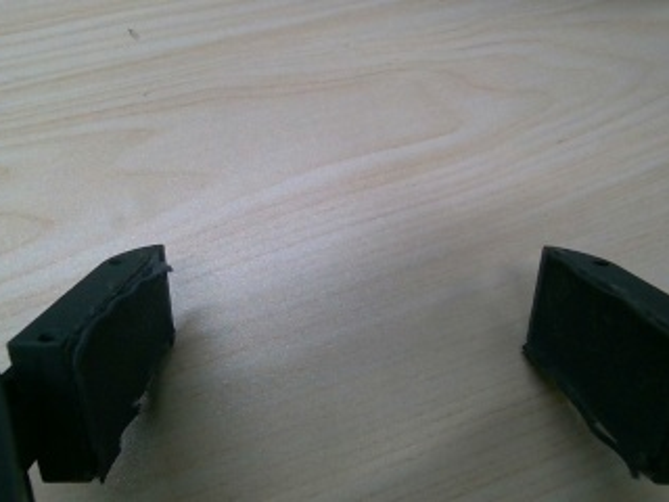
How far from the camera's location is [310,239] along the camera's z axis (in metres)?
0.12

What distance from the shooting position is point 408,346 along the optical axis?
0.10 meters

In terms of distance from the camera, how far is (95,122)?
0.13 m

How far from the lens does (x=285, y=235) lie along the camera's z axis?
4.61 inches

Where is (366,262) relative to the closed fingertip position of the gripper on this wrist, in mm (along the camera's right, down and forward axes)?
(4, -5, 1)

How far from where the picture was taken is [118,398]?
0.221 ft

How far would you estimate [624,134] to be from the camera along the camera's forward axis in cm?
13.8

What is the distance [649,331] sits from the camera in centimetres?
6.9

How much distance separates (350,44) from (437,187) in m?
0.06

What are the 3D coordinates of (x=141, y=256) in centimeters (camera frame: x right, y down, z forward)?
(-3.5, 0.1, 8.1)

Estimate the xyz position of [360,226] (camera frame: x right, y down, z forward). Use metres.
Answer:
(0.007, -0.006, 0.119)

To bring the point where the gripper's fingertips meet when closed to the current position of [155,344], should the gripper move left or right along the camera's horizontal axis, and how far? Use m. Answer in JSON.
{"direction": "left", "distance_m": 0.037}

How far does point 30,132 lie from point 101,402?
10.4cm

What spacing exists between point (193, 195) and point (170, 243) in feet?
0.05

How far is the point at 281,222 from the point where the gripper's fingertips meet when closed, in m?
0.02

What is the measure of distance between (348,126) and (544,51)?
76mm

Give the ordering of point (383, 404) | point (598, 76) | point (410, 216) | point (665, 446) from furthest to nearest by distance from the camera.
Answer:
point (598, 76) > point (410, 216) > point (383, 404) > point (665, 446)

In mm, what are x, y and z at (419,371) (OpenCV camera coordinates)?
(19, 27, 102)

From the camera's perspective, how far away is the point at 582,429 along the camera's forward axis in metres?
0.10

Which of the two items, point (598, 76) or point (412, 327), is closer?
point (412, 327)

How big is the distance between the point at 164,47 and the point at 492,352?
0.14 m

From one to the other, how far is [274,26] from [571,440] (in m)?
0.15

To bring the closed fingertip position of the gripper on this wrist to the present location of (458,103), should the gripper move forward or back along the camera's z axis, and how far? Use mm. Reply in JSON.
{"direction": "forward", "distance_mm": 28}

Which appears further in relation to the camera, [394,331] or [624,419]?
[394,331]

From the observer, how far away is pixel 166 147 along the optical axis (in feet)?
0.42

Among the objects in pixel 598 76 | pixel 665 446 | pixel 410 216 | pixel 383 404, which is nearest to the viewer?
pixel 665 446
